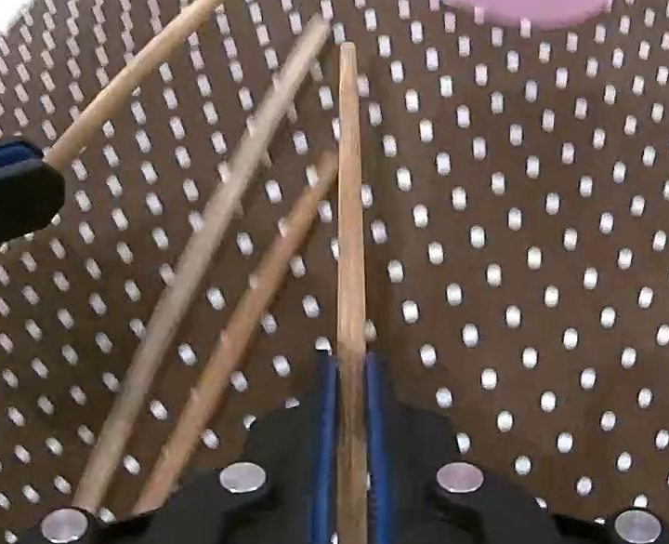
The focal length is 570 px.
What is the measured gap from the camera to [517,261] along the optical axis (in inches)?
6.15

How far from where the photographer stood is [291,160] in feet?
0.57

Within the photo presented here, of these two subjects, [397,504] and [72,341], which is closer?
[397,504]

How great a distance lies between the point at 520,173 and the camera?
0.16 m

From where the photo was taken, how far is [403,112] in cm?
17.5

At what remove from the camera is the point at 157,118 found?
186 millimetres

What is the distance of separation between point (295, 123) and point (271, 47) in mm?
34

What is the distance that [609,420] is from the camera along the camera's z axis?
0.460 feet

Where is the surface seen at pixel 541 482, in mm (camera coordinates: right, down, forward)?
(54, 56, 137)

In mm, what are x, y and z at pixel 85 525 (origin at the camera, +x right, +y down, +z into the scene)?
(-37, 39, 75)

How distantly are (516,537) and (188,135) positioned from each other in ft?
0.51

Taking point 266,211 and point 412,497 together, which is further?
point 266,211

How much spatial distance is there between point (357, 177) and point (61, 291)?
0.10 metres

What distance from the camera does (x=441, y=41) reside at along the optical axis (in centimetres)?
18.2

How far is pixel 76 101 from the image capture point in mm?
194

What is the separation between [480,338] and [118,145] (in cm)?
13.4

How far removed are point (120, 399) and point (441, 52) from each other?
0.491ft

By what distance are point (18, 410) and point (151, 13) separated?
156 millimetres

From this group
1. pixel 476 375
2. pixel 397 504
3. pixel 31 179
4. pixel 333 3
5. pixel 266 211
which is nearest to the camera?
pixel 397 504

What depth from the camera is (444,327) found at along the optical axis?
0.504 ft

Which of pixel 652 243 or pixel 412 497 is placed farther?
pixel 652 243

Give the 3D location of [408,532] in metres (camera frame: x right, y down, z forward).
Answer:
(0.011, 0.041, 0.083)

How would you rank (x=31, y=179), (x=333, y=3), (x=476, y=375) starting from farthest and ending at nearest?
(x=333, y=3)
(x=476, y=375)
(x=31, y=179)
